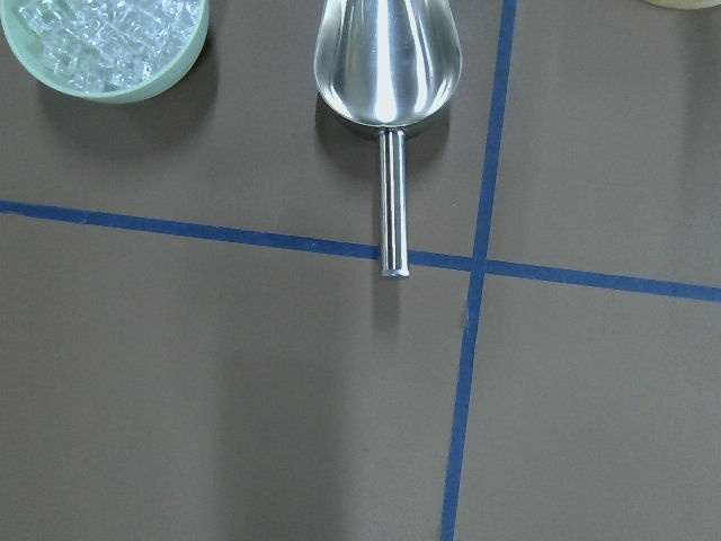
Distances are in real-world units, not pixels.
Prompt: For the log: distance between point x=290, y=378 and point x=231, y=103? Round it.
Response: It comes to 0.20 m.

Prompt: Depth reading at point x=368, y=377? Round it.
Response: Estimated at 0.37 m.

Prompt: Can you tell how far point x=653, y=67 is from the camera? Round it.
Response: I'd estimate 0.37 m.

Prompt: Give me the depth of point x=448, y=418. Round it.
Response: Around 0.36 m.

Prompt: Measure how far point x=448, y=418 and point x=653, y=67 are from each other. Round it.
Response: Just about 0.29 m.

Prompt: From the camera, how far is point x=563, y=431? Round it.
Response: Maybe 0.36 m.

